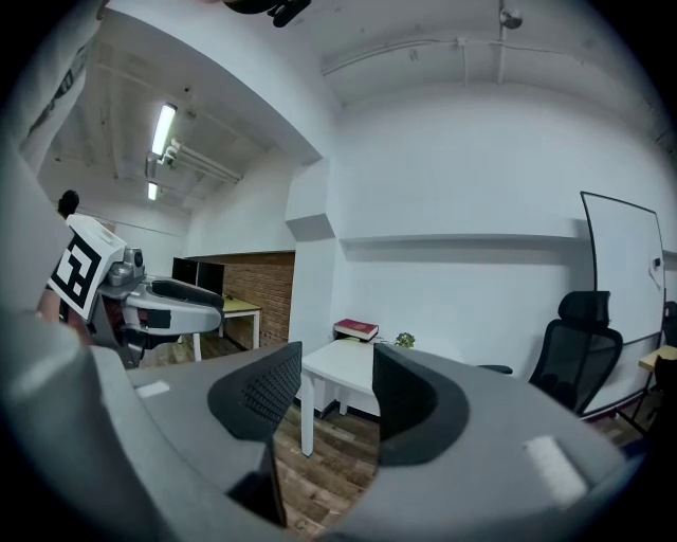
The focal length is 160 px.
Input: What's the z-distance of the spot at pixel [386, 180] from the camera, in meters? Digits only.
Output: 0.989
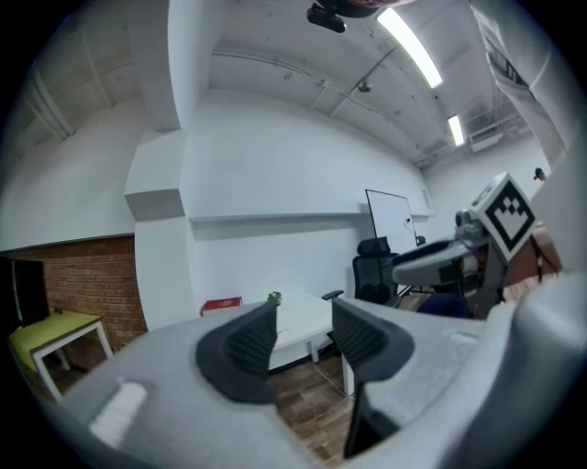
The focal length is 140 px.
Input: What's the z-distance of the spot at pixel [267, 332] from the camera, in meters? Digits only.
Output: 0.082
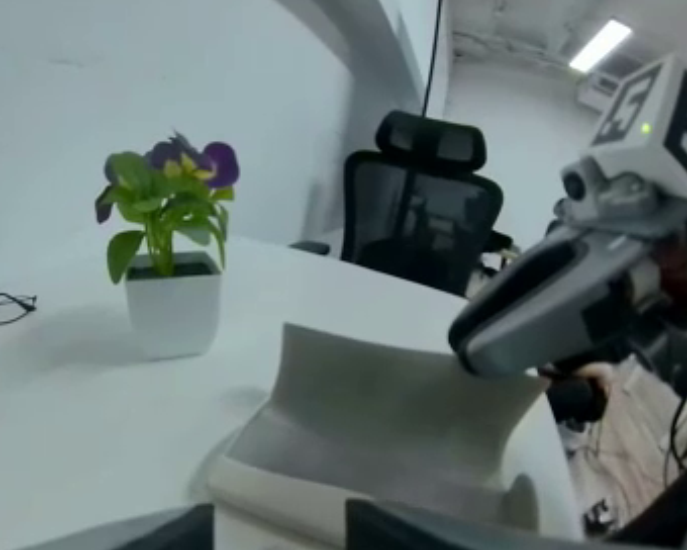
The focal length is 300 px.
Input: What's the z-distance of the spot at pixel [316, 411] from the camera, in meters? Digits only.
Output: 0.166
